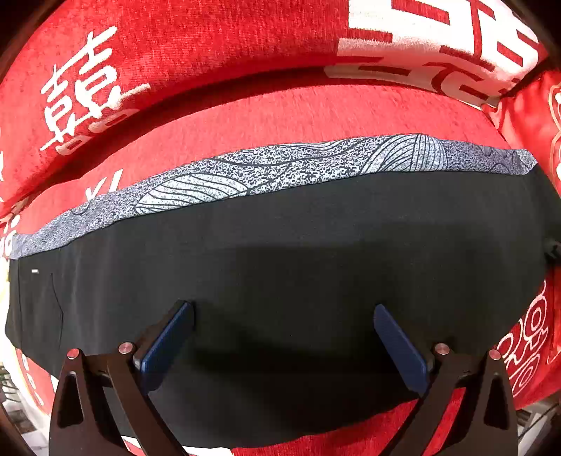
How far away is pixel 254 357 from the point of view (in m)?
0.095

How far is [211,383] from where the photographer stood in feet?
0.304

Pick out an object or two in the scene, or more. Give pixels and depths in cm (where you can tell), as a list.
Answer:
- grey-and-white patterned strip (267, 168): 11.9 cm
- red cover (281, 112): 16.9 cm
- black pants (298, 246): 10.8 cm
- small white tag (34, 271)

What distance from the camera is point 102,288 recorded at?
119 millimetres

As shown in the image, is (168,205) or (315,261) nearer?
(315,261)

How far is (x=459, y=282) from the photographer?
0.091 m

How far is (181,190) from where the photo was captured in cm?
12.3

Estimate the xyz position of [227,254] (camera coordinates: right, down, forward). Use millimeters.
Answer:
(-29, 8, 112)

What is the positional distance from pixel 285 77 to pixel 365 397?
0.273 meters

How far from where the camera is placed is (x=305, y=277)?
103mm

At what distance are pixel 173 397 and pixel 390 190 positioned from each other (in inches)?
6.85

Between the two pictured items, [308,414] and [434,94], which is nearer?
[308,414]

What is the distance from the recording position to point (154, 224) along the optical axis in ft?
0.411

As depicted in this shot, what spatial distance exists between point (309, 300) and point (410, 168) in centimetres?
9.7

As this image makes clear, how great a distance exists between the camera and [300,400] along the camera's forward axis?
86 millimetres

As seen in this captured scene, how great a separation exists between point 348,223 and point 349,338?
0.057 meters

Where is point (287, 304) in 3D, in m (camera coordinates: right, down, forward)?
(0.003, 0.031, 0.100)

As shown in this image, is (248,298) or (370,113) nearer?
(248,298)
